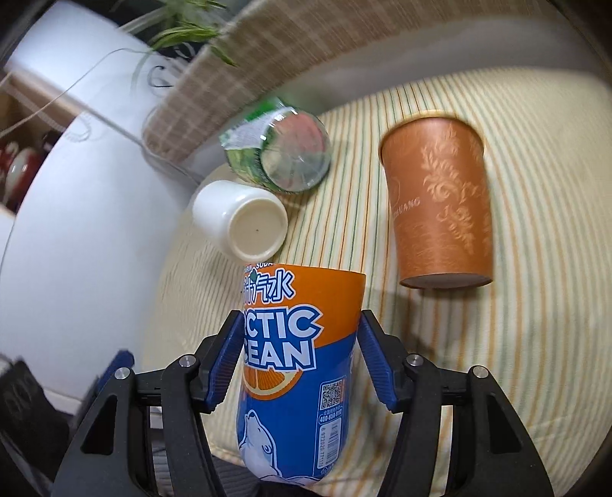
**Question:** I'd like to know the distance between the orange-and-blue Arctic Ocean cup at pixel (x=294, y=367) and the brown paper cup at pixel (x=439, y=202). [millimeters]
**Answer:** ~93 mm

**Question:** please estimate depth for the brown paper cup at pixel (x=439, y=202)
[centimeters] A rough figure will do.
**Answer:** ~9 cm

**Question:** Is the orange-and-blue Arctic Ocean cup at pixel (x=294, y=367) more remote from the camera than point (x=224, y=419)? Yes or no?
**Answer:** No

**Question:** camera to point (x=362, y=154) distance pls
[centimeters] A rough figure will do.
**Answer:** ~21 cm

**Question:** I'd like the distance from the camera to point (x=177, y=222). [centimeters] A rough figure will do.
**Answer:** ~52 cm

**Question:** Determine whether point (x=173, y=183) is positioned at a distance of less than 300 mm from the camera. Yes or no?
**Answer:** No

